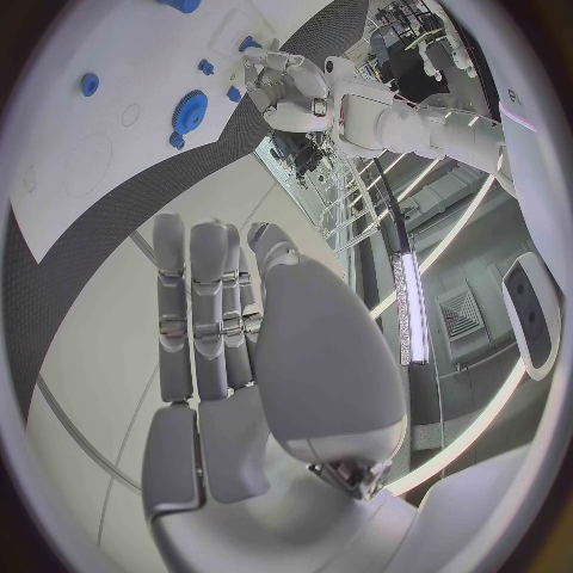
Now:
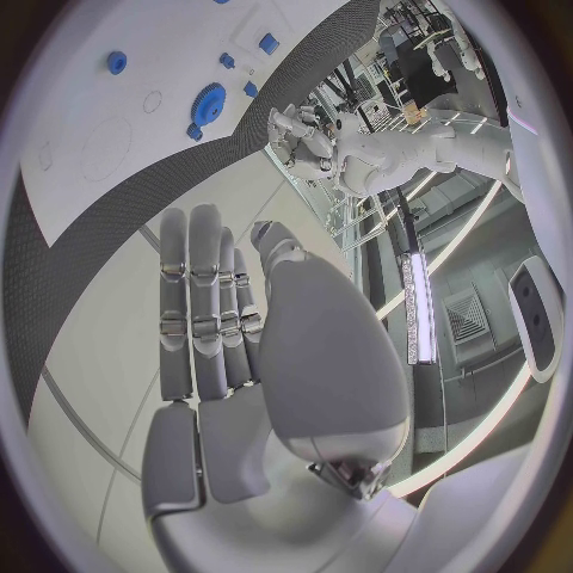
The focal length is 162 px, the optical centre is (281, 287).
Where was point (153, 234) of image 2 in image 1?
[144, 240]
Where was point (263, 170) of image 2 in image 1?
[254, 173]
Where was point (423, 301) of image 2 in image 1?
[415, 300]
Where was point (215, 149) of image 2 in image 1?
[201, 156]
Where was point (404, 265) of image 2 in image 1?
[395, 265]
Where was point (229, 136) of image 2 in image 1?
[215, 142]
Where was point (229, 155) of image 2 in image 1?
[217, 161]
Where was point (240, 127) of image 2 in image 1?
[226, 132]
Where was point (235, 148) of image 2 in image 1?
[221, 153]
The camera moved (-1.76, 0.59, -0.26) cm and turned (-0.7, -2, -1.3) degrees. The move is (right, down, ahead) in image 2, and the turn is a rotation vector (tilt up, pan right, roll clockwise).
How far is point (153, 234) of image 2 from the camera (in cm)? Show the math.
Same point in image 1: (144, 240)
Lens distortion: too large to triangulate
Depth ≈ 95.8 cm
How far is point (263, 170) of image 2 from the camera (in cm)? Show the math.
Same point in image 1: (254, 173)
Lens distortion: too large to triangulate
Depth ≈ 131.6 cm
